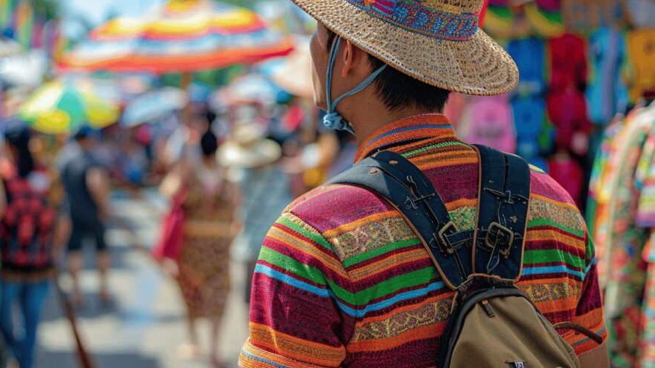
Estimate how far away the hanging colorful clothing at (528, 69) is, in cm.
459.8
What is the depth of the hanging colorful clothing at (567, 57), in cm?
458.2
